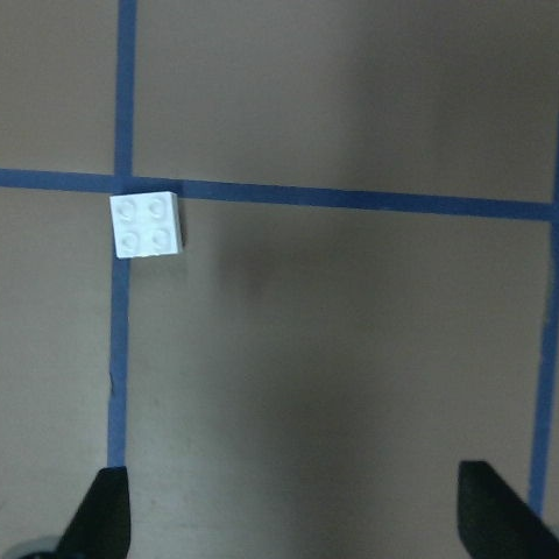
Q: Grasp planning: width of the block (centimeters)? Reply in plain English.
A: 3.4 centimeters or so.
